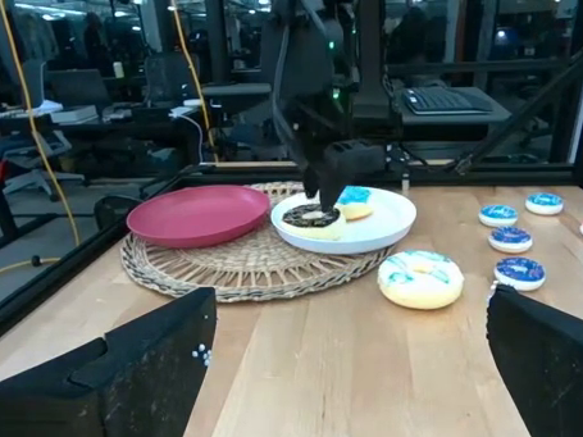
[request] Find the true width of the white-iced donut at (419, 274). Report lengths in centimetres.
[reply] 8.1cm
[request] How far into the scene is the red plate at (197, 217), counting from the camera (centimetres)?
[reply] 61.2cm
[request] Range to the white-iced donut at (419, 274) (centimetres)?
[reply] 40.8cm
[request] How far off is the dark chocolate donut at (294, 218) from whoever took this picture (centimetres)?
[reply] 53.0cm
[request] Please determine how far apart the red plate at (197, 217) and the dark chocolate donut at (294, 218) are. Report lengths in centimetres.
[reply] 16.8cm
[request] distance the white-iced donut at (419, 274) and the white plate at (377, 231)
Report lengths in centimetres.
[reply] 11.7cm
